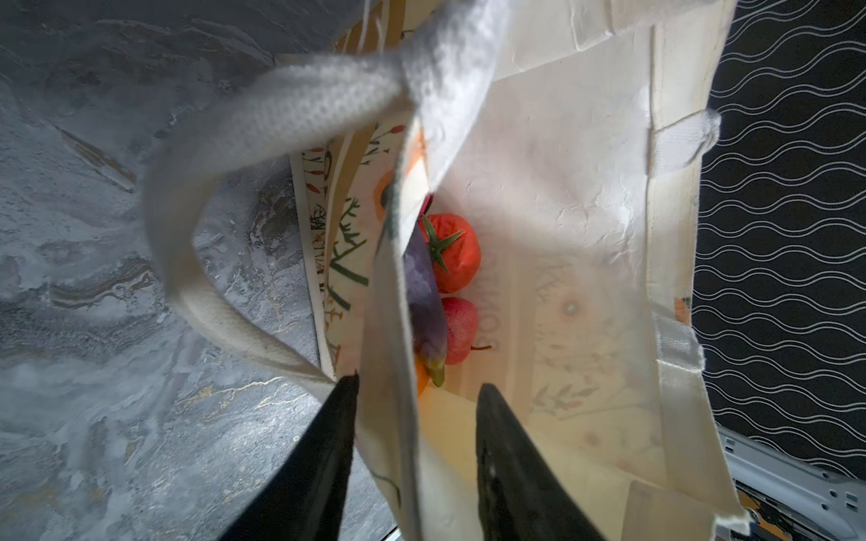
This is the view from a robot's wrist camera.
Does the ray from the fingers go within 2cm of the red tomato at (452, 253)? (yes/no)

no

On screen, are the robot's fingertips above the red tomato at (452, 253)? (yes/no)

No.

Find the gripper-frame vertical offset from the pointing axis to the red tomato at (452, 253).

Down: 0.036m.

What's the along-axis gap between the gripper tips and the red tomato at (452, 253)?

About 0.188m.

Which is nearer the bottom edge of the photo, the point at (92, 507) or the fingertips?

The point at (92, 507).

